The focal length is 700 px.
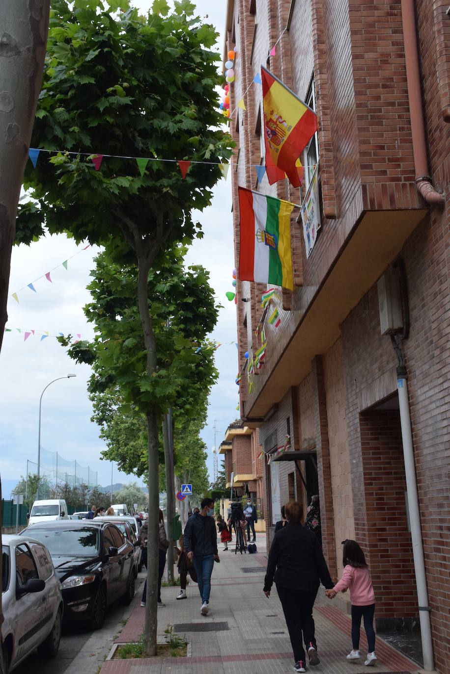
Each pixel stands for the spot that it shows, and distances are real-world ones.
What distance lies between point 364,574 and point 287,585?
0.86 meters

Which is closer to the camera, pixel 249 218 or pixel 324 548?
pixel 249 218

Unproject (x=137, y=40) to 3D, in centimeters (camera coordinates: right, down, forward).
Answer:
(-112, -381, 895)

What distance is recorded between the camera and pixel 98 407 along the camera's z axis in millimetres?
45031

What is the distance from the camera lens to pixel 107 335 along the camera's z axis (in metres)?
9.48

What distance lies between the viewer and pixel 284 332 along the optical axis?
1218 centimetres

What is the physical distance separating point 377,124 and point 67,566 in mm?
7752

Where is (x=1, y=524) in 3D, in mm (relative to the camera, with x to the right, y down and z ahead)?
(-882, 741, 2760)

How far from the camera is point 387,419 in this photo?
30.3 ft

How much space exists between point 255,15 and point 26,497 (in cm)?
4238

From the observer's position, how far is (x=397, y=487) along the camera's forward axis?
8.96 m

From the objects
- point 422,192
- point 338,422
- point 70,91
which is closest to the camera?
point 422,192

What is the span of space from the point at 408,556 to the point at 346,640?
4.25 feet

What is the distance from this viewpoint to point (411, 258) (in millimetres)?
7082

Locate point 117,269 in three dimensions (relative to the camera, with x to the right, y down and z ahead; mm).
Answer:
(-2635, -1650, 17062)

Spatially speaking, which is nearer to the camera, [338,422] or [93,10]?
[93,10]

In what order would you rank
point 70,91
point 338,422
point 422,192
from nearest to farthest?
point 422,192 < point 70,91 < point 338,422

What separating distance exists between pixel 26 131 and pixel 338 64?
5.67m

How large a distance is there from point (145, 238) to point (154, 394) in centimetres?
262

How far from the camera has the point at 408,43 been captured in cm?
688

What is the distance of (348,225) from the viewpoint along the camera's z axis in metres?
7.15

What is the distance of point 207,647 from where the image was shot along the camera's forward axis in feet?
27.5

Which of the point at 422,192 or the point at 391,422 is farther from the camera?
the point at 391,422
